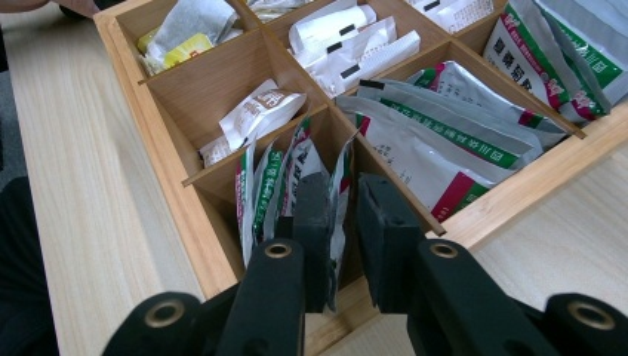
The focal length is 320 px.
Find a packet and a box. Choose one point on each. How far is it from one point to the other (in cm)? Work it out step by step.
Packet: pixel (448, 79), depth ≈ 14.8 cm
Box: pixel (179, 100), depth ≈ 18.1 cm
Gap across the image ≈ 13.8 cm
Depth gap = 18.1 - 14.8 = 3.3 cm
Distance = sqrt(gap across the image^2 + depth gap^2) = sqrt(13.8^2 + 3.3^2) = 14.2 cm
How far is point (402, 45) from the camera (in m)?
0.156
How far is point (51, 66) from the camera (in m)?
0.295
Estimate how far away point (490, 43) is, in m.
0.164
